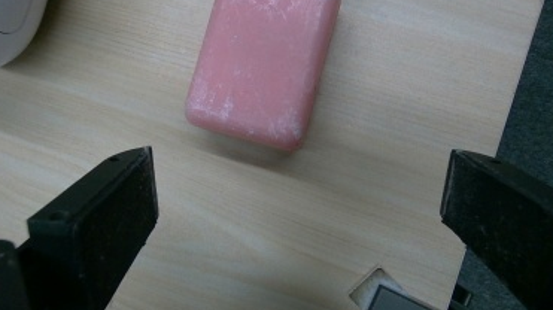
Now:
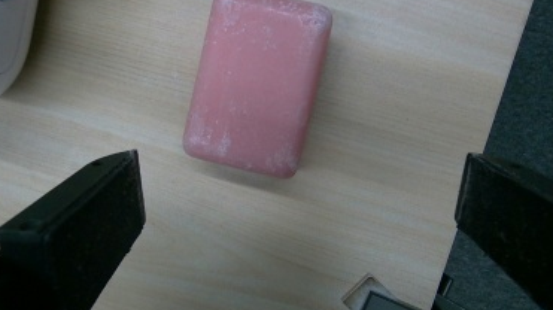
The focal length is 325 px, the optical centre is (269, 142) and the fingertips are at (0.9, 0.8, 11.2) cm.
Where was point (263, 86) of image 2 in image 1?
[269, 50]
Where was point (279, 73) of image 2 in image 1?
[286, 37]
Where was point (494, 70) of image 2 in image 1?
[510, 49]
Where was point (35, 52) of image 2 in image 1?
[47, 28]
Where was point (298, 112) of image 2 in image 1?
[304, 76]
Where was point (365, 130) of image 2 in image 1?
[375, 109]
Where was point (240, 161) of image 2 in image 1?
[242, 127]
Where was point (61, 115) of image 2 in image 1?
[68, 89]
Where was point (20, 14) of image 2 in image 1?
out of view
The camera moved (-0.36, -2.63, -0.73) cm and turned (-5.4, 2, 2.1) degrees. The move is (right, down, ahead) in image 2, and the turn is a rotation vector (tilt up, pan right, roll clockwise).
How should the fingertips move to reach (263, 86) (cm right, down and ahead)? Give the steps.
Match in image 1: (269, 50)
Lens distortion: small
Corrected for the turn = (269, 50) rotated by (5.4, -2, -2.1) degrees = (253, 16)
Shift in y = 16 - 86 = -70 px
Pixels from centre = 16 - 142 = -126 px
Depth = (focal length × move down - pixels from centre × move ahead) / shift = (325 × (-2.63) - (-126) × (-0.73)) / (-70) = (-854.75 - 91.98) / (-70) = -946.73 / (-70) = 13.5 cm
Right of the camera = (x - centre x) × depth / focal length = (263 - 269) × 13.5 / 325 = -0.2 cm
Down from the camera = (y - centre y) × depth / focal length = (86 - 142) × 13.5 / 325 = -2.3 cm
Offset = (right, down, depth) - fingertips = (-0.2, -2.3, 13.5) - (0.9, 0.8, 11.2) = (-1.1, -3.1, 2.3) cm
Is that point where the fingertips would close? no
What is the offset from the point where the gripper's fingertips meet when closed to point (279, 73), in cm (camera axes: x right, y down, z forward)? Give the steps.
Match in image 1: (286, 37)
Lens distortion: small
Corrected for the turn = (286, 37) rotated by (5.4, -2, -2.1) degrees = (270, 2)
Shift in y = 2 - 73 = -71 px
Pixels from centre = 2 - 142 = -140 px
Depth = (focal length × move down - pixels from centre × move ahead) / shift = (325 × (-2.63) - (-140) × (-0.73)) / (-71) = (-854.75 - 102.2) / (-71) = -956.95 / (-71) = 13.5 cm
Right of the camera = (x - centre x) × depth / focal length = (279 - 269) × 13.5 / 325 = 0.4 cm
Down from the camera = (y - centre y) × depth / focal length = (73 - 142) × 13.5 / 325 = -2.9 cm
Offset = (right, down, depth) - fingertips = (0.4, -2.9, 13.5) - (0.9, 0.8, 11.2) = (-0.5, -3.7, 2.3) cm
Is that point where the fingertips would close? no
